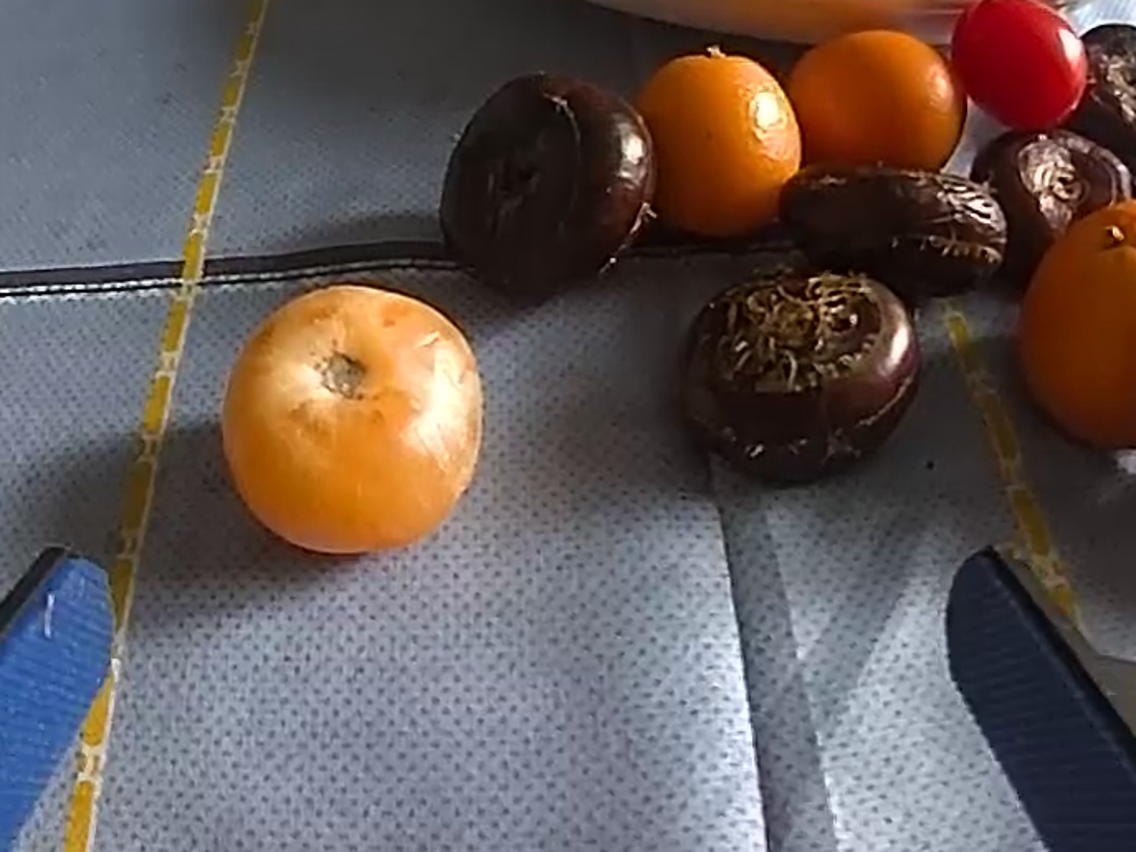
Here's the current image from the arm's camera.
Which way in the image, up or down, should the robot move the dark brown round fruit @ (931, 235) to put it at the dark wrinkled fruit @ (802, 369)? down
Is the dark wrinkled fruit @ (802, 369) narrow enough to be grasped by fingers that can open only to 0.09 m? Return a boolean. True
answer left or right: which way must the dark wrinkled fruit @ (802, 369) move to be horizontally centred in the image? left
